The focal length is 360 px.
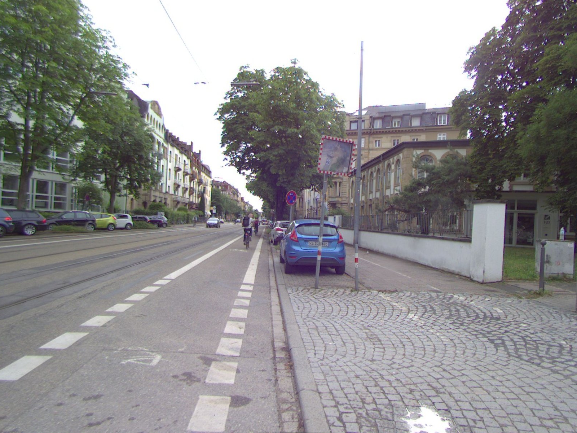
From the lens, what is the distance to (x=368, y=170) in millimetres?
39644

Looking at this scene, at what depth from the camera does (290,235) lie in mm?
9466

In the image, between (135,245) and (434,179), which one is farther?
(434,179)

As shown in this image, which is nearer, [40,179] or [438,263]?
[438,263]

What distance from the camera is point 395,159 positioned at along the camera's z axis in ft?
104

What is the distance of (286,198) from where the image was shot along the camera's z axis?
597 inches

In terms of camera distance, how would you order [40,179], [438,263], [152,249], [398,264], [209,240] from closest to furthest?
[438,263]
[398,264]
[152,249]
[209,240]
[40,179]

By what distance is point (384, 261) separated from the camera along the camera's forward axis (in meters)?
12.1

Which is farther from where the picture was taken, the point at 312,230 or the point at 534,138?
the point at 534,138

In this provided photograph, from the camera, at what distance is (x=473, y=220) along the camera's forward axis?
8726 mm

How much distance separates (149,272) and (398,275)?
20.2 feet

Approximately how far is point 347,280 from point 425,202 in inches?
630

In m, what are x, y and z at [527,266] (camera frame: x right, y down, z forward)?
(6.90, 1.40, 10.09)

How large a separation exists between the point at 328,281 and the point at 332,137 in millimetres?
3122

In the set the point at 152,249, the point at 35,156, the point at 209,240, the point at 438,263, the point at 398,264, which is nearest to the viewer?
the point at 438,263

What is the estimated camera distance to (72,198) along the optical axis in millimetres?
42272

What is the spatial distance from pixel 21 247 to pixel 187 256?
5565mm

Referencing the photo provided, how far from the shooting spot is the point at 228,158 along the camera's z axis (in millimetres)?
41914

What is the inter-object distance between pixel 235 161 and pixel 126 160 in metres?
10.9

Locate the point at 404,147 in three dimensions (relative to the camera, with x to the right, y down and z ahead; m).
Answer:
(9.66, -5.51, 29.34)

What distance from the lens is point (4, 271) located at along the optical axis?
756 centimetres

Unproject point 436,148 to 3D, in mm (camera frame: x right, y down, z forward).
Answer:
(11969, -5236, 28440)

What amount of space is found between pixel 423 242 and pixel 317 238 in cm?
553
